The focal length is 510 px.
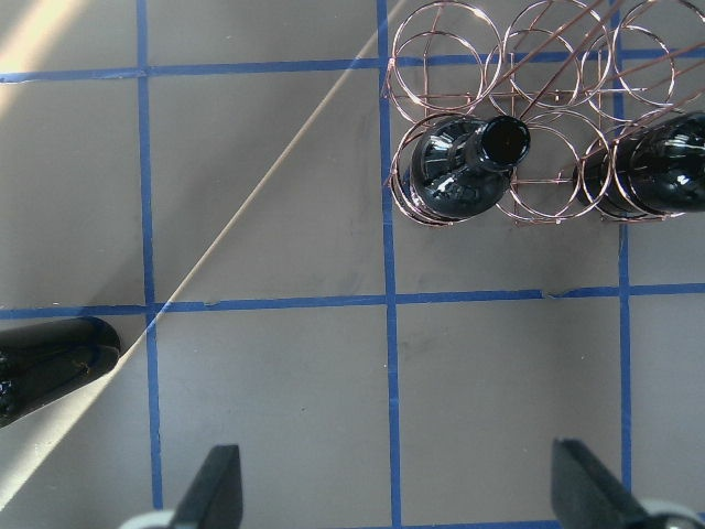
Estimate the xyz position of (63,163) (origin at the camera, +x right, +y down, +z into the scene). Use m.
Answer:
(-0.300, -0.099, 0.514)

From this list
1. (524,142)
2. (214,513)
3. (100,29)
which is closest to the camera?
(214,513)

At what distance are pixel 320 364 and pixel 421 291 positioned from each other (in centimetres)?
12.7

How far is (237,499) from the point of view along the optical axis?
0.141m

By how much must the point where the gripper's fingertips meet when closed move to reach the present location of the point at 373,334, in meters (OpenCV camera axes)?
(0.005, 0.015, 0.360)

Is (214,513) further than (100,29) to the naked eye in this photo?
No

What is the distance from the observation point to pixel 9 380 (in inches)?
14.28

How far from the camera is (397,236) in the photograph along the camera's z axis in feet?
1.696

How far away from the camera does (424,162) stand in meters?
0.353

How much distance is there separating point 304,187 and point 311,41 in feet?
0.483

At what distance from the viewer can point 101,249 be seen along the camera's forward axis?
517mm

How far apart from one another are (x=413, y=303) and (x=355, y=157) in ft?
0.525

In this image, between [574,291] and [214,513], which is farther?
[574,291]

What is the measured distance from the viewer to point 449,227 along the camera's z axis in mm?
516

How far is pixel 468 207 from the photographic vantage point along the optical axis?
1.159ft

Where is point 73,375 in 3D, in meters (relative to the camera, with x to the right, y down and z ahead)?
(-0.247, 0.099, 0.439)

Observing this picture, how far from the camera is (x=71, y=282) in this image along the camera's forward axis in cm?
51.8

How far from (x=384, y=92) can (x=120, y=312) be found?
349mm

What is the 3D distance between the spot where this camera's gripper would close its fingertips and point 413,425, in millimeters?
381

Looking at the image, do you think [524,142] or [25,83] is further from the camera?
[25,83]

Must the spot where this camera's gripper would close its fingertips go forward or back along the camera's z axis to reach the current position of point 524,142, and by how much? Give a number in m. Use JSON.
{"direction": "forward", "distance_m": 0.102}

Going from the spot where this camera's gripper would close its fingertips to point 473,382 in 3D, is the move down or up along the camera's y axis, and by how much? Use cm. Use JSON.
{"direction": "down", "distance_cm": 6.4}

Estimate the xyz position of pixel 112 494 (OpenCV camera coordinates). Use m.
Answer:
(-0.254, 0.240, 0.523)

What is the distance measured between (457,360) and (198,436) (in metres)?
0.276

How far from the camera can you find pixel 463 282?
0.518 meters

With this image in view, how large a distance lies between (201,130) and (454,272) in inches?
11.57

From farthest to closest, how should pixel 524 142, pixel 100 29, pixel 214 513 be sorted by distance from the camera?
pixel 100 29 > pixel 524 142 > pixel 214 513
